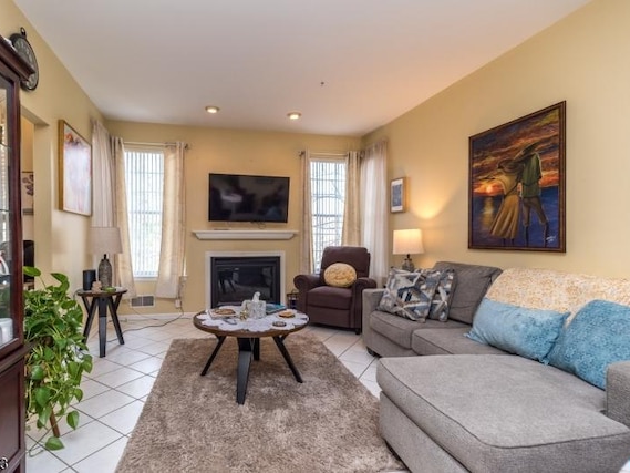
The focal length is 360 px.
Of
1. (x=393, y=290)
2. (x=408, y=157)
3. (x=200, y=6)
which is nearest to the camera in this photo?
(x=200, y=6)

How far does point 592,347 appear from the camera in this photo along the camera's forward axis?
1.78 metres

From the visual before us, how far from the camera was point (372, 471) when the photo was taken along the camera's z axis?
175cm

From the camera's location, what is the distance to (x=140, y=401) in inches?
94.5

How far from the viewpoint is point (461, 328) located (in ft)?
9.14

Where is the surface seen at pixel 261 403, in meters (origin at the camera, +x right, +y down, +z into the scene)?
(-0.36, 1.12, 2.40)

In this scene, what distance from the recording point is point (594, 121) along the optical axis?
93.6 inches

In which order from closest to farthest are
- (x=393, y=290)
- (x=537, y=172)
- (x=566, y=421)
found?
(x=566, y=421)
(x=537, y=172)
(x=393, y=290)

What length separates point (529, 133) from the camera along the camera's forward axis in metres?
2.78

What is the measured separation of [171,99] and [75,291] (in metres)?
2.21

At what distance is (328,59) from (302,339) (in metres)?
2.74

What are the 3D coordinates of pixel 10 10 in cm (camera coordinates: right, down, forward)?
(-190, -141, 217)

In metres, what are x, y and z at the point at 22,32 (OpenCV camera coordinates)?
(-1.93, -1.34, 2.29)

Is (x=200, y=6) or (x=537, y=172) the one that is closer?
(x=200, y=6)

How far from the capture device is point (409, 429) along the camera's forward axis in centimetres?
169

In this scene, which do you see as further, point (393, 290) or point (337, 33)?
point (393, 290)

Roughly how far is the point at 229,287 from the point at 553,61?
4.25 meters

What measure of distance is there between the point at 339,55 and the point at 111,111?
9.67 ft

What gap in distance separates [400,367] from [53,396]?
1.77 metres

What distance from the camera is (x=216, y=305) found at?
194 inches

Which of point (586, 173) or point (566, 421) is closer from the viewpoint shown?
point (566, 421)

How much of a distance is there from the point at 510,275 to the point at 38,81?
3723mm

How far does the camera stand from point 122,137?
180 inches
